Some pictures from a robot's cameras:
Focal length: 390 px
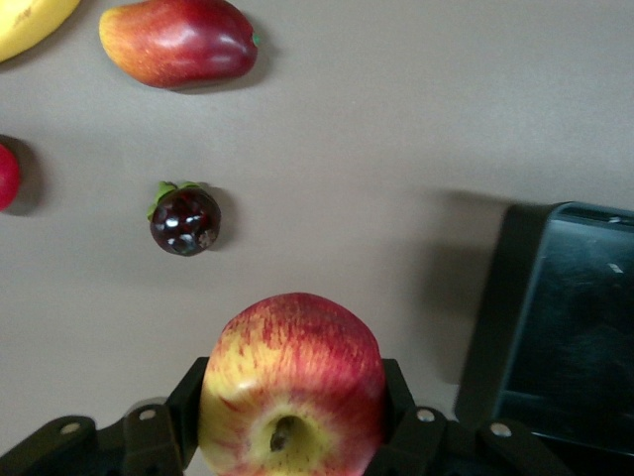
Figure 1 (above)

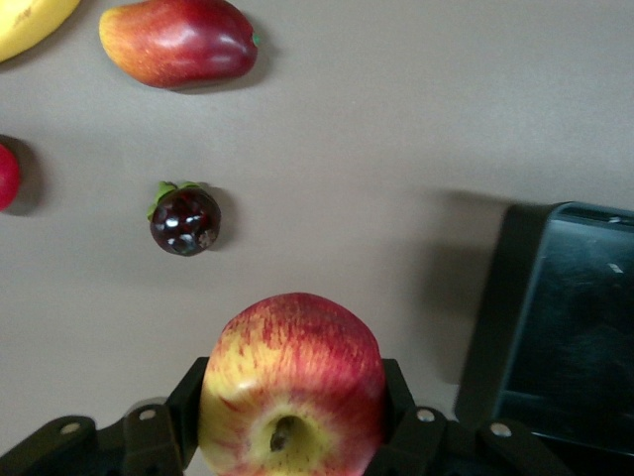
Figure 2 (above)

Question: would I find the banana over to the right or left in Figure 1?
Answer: left

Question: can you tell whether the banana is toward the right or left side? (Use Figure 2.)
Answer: left

